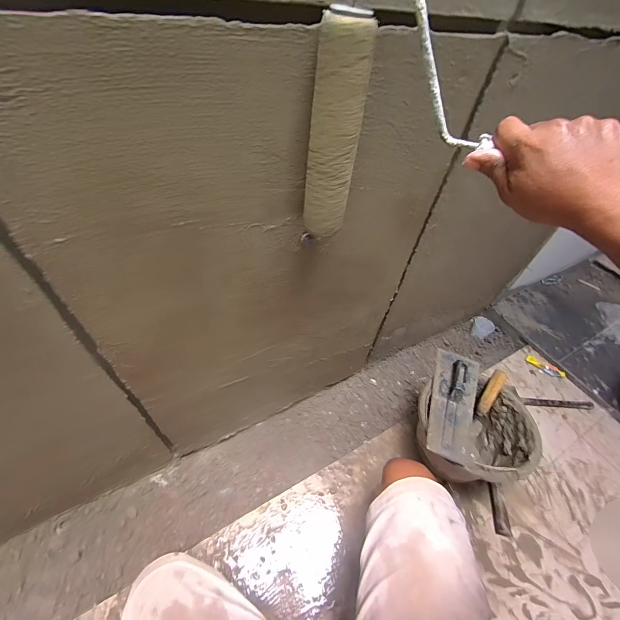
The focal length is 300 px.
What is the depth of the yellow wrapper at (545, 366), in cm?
108.5
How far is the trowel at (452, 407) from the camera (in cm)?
73.9
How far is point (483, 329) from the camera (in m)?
1.21
